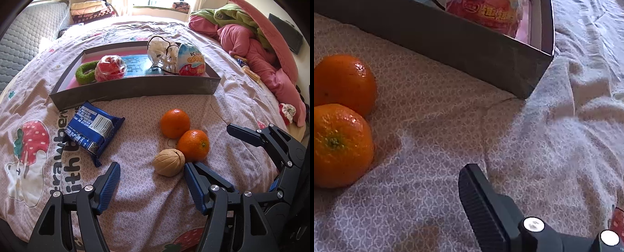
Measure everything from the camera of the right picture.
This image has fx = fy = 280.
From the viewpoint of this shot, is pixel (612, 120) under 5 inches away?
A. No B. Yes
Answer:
A. No
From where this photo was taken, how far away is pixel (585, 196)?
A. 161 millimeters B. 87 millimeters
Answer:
A. 161 millimeters
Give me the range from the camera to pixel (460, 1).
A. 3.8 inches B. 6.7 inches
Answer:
B. 6.7 inches
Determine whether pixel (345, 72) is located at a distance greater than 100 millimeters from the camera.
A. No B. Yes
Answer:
B. Yes
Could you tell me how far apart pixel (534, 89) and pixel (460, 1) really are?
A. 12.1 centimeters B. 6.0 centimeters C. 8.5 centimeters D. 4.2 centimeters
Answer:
C. 8.5 centimeters
